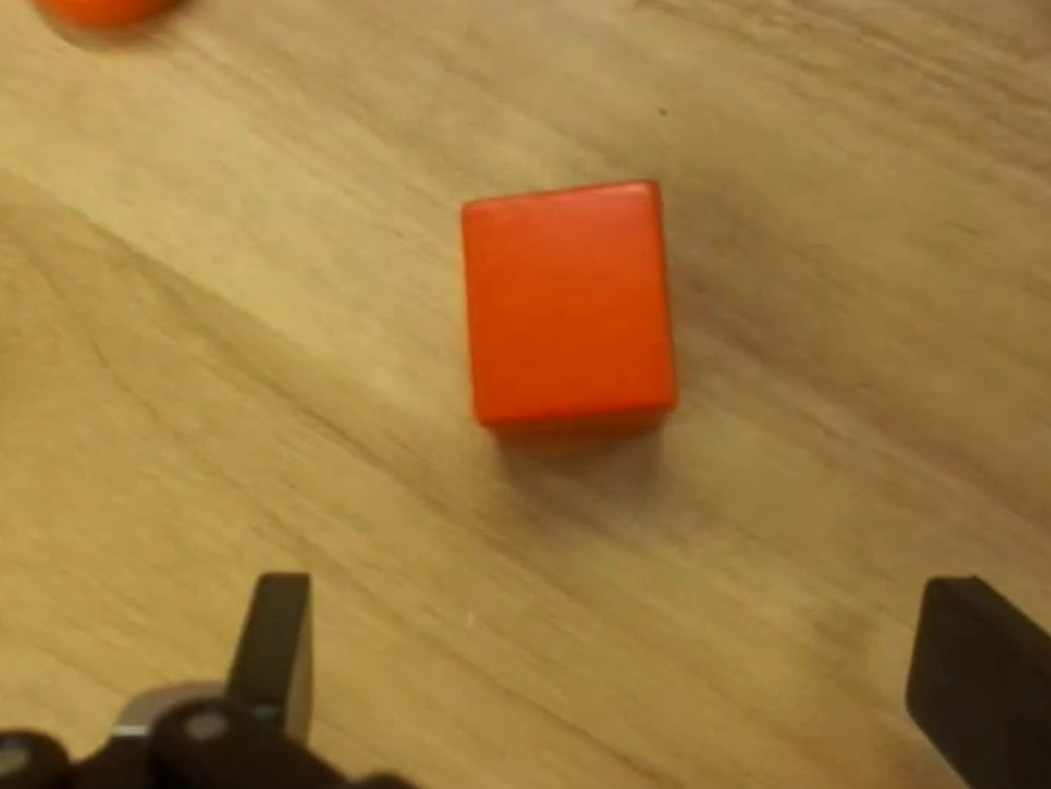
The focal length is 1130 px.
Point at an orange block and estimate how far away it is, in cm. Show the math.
Pixel: (560, 249)
Opposite edges: (557, 192), (578, 426)
Span in the image = sqrt((578 - 557)^2 + (426 - 192)^2) = 235 px
Physical span ≈ 3.3 cm
Distance = focal length * physical span / span in the image = 1130 * 3.3 / 235 = 15.9 cm
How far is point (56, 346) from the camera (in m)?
0.20
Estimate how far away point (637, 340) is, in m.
0.15
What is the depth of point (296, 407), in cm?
19.5
